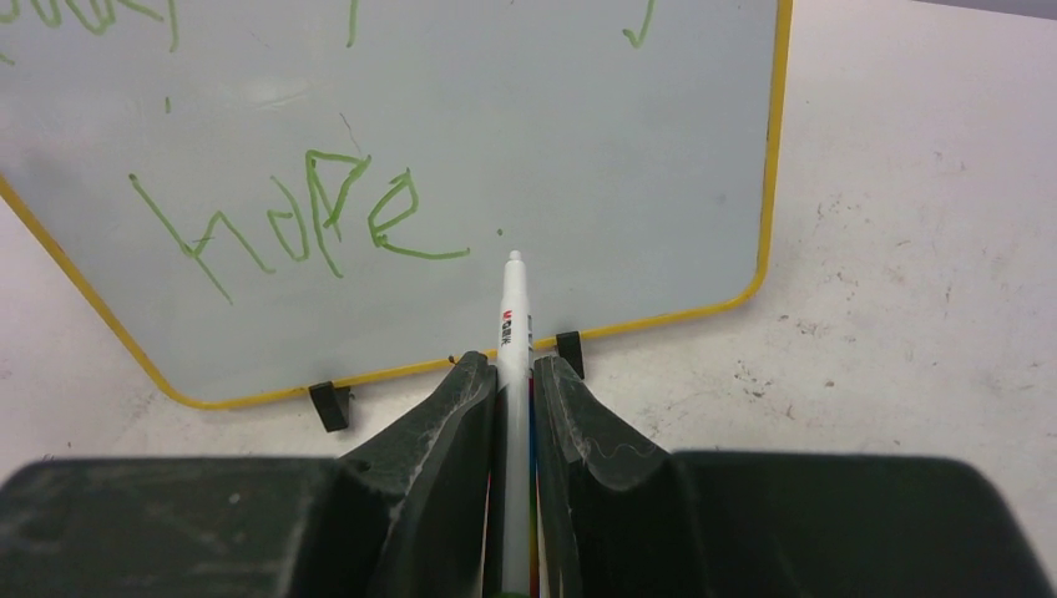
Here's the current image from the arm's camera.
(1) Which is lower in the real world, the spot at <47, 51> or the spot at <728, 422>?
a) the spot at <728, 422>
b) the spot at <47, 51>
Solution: a
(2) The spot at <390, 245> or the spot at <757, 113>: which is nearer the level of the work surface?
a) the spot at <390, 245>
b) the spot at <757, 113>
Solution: a
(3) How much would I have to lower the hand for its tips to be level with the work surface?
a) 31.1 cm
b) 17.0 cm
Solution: b
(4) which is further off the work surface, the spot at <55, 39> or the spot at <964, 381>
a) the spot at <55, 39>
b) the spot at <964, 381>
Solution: a
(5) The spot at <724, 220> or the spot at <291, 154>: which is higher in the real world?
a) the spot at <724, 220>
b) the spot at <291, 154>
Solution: b
